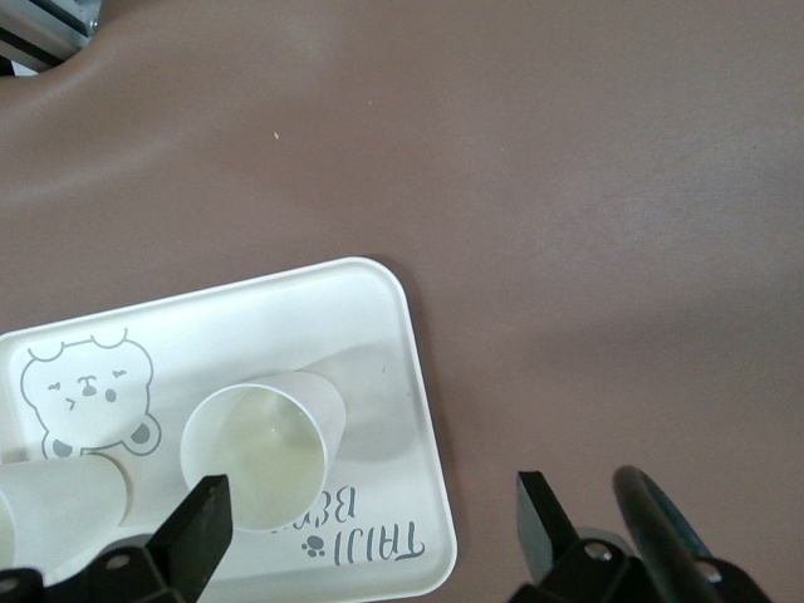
Would you disagree or agree with calling it a mistake to say the cup is right of the gripper from the camera's view?
Answer:
Agree.
The cup gets reached by a sideways scan starting at the image centre if the scan goes which way, right or left?
Answer:
Left.
